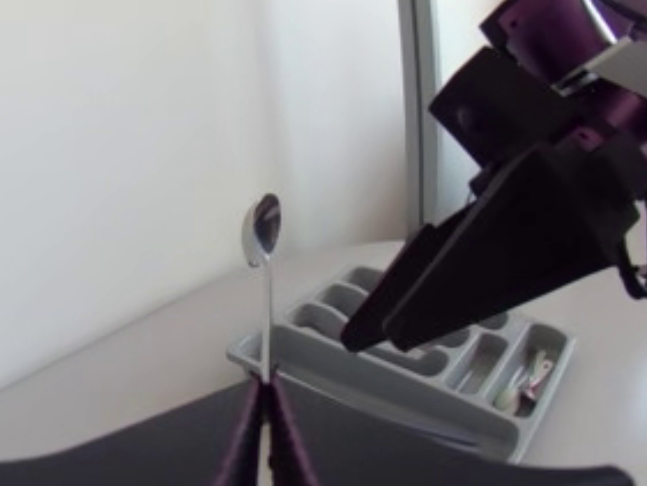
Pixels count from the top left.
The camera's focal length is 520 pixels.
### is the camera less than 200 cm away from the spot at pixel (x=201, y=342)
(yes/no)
Yes.

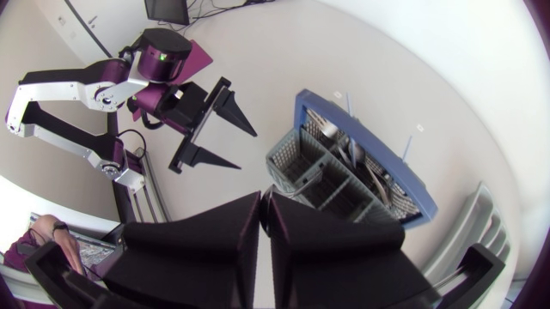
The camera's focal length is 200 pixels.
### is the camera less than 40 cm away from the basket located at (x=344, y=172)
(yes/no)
Yes.

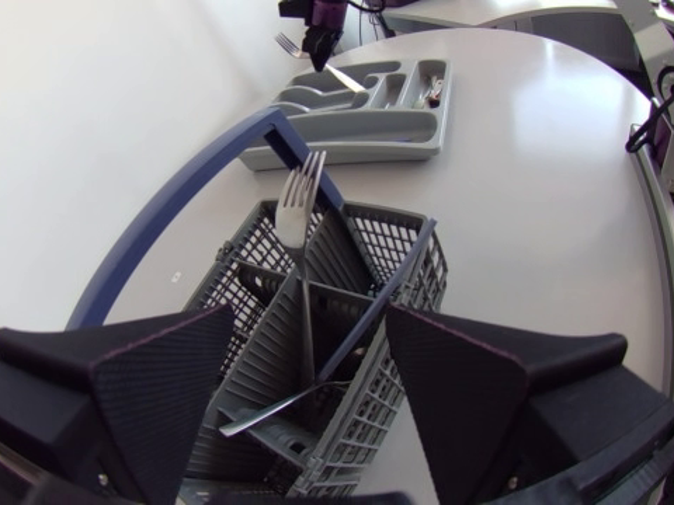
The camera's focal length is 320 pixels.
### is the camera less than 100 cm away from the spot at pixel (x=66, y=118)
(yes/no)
Yes.

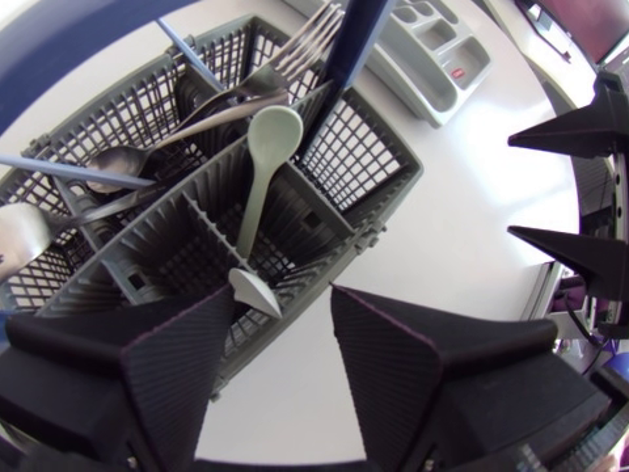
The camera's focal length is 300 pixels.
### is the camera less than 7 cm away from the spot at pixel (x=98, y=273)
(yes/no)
No.

